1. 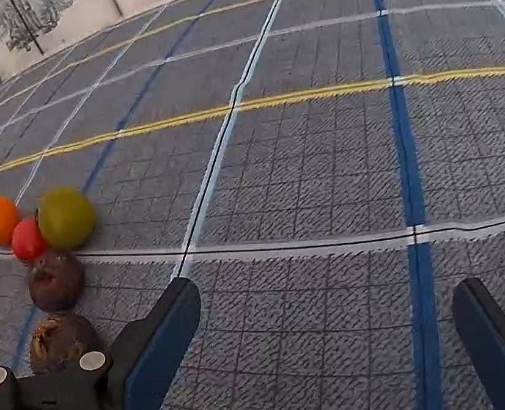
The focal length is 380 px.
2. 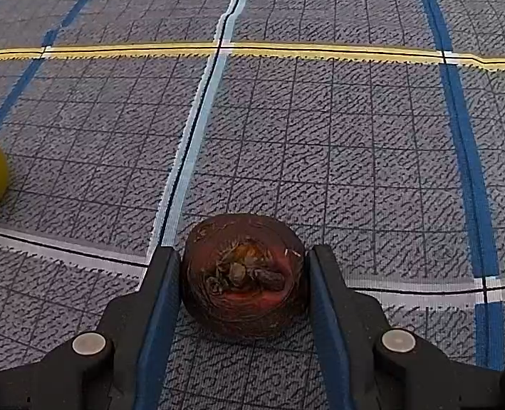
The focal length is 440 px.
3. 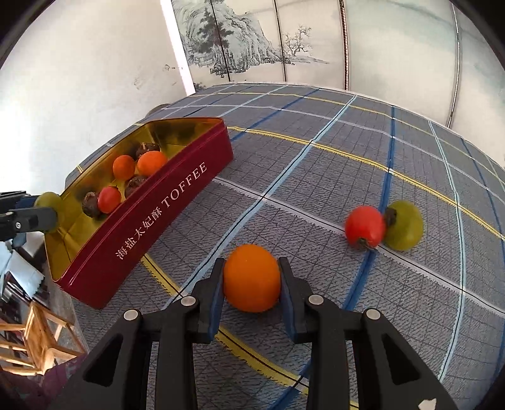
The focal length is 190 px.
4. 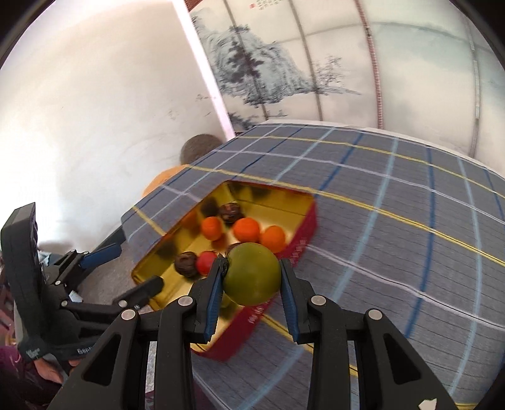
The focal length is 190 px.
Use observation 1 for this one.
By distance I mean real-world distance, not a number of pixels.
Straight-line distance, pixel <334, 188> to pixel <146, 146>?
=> 14.3 cm
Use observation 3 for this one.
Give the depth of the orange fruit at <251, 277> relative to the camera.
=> 9.4 cm
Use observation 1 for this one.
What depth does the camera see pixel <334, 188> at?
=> 16.7 cm
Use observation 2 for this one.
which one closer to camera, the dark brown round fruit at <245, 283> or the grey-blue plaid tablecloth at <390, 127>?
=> the dark brown round fruit
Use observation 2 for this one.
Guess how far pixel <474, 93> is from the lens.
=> 16.1 cm
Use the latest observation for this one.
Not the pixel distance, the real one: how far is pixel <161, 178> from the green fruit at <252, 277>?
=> 112.3 cm
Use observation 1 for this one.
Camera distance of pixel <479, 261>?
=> 11.8 cm
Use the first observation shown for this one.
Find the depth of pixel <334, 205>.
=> 16.1 cm
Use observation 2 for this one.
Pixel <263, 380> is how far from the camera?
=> 11.5 cm
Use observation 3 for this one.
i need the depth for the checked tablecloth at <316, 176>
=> 18.2 cm
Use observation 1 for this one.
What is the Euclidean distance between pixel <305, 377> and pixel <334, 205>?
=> 7.5 cm
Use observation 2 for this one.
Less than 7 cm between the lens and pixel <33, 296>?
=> no
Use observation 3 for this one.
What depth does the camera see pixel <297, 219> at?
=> 15.1 cm
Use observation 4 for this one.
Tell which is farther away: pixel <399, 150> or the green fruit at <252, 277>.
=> pixel <399, 150>
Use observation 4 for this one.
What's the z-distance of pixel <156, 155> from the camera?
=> 148.9 cm
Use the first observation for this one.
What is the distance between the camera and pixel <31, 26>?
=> 124.7 cm
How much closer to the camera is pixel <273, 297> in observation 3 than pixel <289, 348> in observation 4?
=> 6.3 cm
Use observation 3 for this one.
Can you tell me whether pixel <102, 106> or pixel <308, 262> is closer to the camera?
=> pixel <308, 262>
